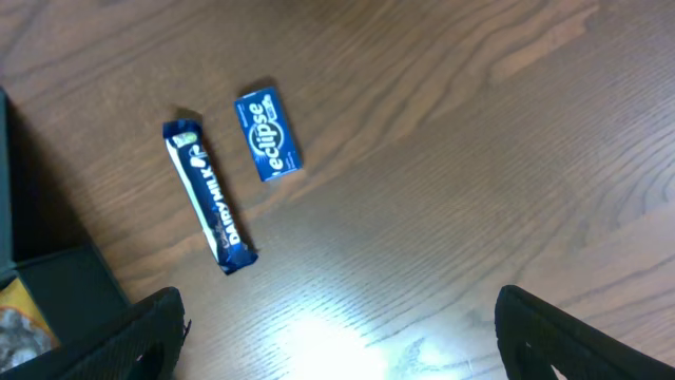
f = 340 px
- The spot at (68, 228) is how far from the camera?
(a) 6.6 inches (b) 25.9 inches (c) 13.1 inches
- c
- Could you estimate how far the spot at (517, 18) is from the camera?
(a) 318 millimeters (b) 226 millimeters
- a
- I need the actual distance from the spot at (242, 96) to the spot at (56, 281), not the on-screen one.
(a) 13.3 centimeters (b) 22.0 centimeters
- b
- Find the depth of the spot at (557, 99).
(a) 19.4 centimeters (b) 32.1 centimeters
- b
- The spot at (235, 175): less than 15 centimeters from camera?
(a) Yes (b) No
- b
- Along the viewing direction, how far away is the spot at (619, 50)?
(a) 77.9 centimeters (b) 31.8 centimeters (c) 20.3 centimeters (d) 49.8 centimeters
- b
